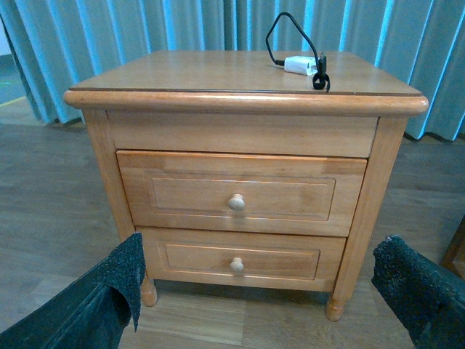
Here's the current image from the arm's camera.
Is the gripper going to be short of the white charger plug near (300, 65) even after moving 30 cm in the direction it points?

yes

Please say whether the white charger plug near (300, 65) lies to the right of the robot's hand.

yes

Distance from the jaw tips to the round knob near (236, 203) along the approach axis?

29.0 cm

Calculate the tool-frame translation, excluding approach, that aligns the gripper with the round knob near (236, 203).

0.4 cm left and 18.6 cm down

